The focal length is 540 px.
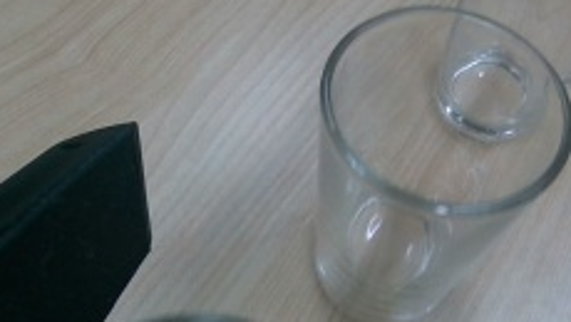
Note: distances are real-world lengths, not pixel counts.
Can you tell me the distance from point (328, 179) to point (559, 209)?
0.474 ft

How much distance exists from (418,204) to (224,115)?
0.514ft

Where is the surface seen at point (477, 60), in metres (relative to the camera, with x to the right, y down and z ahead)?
(0.056, -0.029, 0.151)

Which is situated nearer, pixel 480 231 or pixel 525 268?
pixel 480 231

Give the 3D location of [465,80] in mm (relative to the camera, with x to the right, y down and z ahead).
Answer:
(56, -25, 161)

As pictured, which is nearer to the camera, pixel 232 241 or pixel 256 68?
pixel 232 241

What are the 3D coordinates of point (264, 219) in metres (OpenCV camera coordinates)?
(-0.008, 0.024, 0.232)

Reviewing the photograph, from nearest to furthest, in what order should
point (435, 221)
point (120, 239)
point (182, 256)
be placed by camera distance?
point (120, 239) → point (435, 221) → point (182, 256)

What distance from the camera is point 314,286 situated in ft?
0.710

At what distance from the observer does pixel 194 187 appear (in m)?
0.240

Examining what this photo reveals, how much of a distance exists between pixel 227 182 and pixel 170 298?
0.053 m

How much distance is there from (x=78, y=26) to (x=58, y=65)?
0.026 metres

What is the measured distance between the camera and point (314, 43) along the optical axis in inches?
10.97

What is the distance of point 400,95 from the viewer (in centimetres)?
17.5

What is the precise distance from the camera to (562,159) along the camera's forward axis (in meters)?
0.119

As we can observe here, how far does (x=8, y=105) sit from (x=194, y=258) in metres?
0.117

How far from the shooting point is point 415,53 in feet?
0.507

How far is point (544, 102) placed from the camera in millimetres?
134

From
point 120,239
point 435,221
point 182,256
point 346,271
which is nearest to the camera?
point 120,239

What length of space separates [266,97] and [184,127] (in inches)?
1.59

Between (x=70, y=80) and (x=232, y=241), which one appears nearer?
(x=232, y=241)

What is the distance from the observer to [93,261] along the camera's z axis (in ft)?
0.255

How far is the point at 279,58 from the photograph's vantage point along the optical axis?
0.898ft
